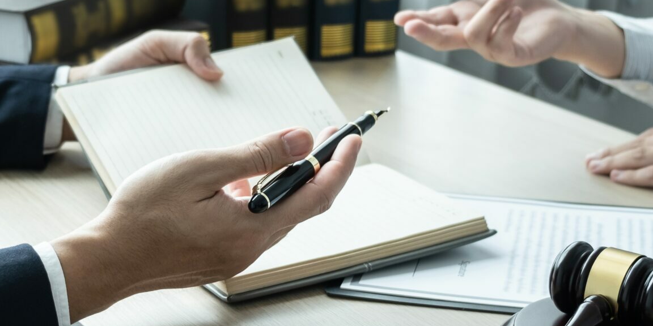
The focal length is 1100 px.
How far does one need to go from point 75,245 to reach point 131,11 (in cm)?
64

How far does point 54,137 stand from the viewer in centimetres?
111

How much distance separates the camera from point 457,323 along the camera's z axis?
821 mm

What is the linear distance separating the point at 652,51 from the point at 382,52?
0.39 metres

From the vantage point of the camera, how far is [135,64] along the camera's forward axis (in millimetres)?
1183

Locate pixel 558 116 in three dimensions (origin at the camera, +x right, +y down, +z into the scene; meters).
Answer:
(0.28, -0.06, 1.36)

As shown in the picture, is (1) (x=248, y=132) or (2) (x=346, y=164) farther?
(1) (x=248, y=132)

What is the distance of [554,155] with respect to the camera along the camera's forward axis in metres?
1.21

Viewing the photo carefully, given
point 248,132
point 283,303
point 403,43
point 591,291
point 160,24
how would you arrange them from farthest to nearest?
point 403,43 → point 160,24 → point 248,132 → point 283,303 → point 591,291

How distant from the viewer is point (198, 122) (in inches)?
41.6

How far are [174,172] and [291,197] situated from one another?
0.29 feet

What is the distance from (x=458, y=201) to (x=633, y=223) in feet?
0.53

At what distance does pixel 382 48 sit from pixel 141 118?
63 cm

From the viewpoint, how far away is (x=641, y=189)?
44.3 inches

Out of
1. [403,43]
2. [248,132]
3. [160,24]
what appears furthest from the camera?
[403,43]

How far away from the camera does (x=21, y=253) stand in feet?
2.44

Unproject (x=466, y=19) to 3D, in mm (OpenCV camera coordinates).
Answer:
(160, -165, 1272)

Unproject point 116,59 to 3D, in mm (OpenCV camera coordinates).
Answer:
(-228, -113, 1194)

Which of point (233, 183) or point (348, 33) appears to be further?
point (348, 33)

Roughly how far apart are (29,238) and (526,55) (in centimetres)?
61

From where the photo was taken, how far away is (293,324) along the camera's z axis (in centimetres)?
81

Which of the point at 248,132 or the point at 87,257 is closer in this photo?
the point at 87,257

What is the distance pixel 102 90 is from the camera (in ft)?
3.40
